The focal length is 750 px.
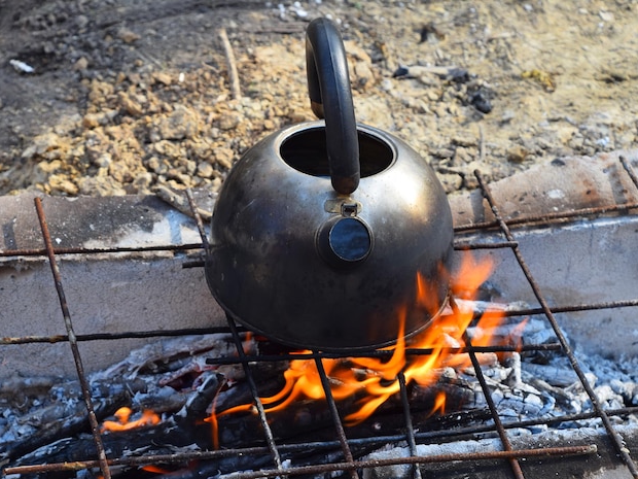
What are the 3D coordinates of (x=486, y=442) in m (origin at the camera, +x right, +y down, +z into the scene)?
(0.48, 0.58, 2.14)

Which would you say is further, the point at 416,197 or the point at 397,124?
the point at 397,124

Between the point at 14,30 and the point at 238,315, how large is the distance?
2.77m

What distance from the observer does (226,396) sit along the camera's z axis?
244 cm

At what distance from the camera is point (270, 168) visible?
2006 mm

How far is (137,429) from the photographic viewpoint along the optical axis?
2403 mm

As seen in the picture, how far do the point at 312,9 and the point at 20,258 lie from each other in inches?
90.9

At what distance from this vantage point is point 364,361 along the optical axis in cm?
247

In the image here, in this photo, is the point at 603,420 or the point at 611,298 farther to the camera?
the point at 611,298

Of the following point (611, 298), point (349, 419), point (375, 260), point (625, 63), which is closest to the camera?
point (375, 260)

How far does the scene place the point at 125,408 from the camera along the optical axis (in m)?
2.55

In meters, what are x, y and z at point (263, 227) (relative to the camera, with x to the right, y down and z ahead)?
(-0.14, -0.03, 1.95)

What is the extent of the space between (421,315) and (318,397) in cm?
51

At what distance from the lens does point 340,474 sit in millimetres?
2246

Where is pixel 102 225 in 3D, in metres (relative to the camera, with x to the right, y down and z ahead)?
(-0.78, -0.05, 2.70)

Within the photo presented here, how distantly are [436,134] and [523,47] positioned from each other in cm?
103

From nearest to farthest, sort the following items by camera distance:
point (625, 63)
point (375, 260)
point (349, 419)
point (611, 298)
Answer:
point (375, 260), point (349, 419), point (611, 298), point (625, 63)

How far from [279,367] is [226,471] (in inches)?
14.6

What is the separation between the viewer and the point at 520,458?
6.87 ft

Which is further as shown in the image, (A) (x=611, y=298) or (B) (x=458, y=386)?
(A) (x=611, y=298)

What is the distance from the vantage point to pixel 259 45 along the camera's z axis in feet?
12.7

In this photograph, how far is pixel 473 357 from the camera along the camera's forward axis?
2.26 metres

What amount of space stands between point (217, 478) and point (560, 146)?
2.12 metres
